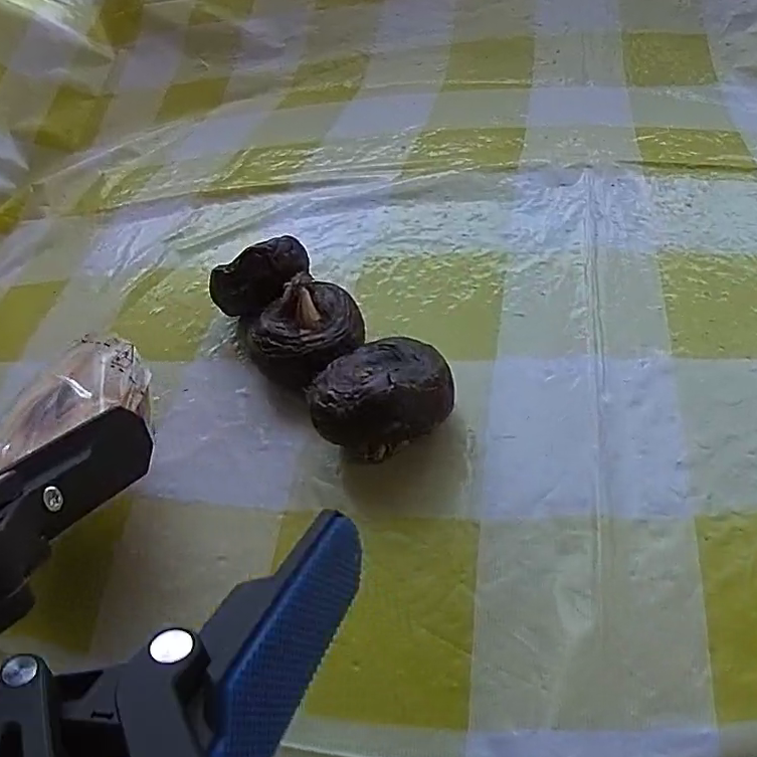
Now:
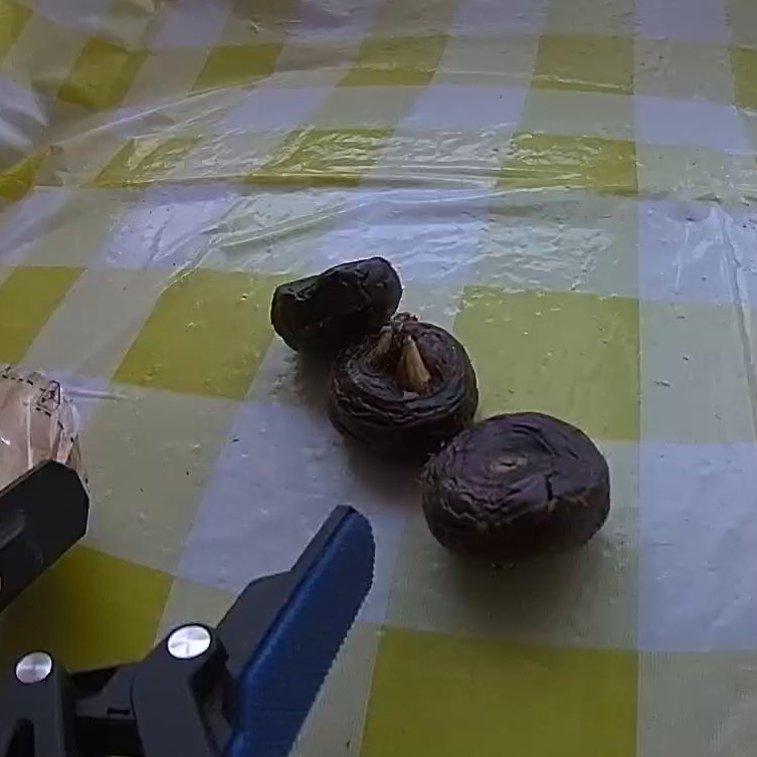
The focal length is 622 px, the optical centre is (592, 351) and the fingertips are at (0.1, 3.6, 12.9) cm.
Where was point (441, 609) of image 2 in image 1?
[329, 496]
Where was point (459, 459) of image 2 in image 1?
[334, 371]
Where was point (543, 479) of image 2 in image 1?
[387, 373]
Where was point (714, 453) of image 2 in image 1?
[557, 364]
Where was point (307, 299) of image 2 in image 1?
[232, 271]
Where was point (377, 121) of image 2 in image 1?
[307, 135]
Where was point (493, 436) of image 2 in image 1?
[362, 354]
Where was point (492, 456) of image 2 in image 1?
[359, 367]
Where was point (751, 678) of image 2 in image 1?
[575, 541]
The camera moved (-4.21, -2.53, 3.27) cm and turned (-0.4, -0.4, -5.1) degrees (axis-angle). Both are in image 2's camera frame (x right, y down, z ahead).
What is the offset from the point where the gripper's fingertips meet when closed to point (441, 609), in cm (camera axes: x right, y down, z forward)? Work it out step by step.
In image 1: (329, 496)
Lens distortion: large, but it has little effect on this depth
Without the rotation = (329, 496) rotated by (0.4, 0.4, 5.1) degrees = (323, 467)
Parallax in y = 467 - 609 = -142 px
Pixels from centre = 467 - 351 = 116 px
Depth = (focal length * move down - pixels from centre * move ahead) / parallax = (622 * (-2.53) - 116 * 3.27) / (-142) = (-1573.66 - 379.32) / (-142) = -1952.98 / (-142) = 13.8 cm
Right of the camera ≈ -3.6 cm
Down from the camera ≈ 6.2 cm
Offset = (right, down, depth) - fingertips = (-3.6, 6.2, 13.8) - (0.1, 3.6, 12.9) = (-3.7, 2.6, 0.9) cm
If I closed now, would that point be between the fingertips? no
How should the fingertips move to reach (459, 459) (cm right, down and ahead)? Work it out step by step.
In image 1: (334, 371)
Lens distortion: too large to triangulate
Depth by eye ≈ 12.9 cm
Right of the camera = (x - centre x) * depth / focal length = (459 - 592) * 12.9 / 622 = -2.8 cm
Down from the camera = (y - centre y) * depth / focal length = (459 - 351) * 12.9 / 622 = 2.2 cm
Offset = (right, down, depth) - fingertips = (-2.8, 2.2, 12.9) - (0.1, 3.6, 12.9) = (-2.9, -1.4, 0.0) cm
If I closed now, would that point be between the fingertips? maybe
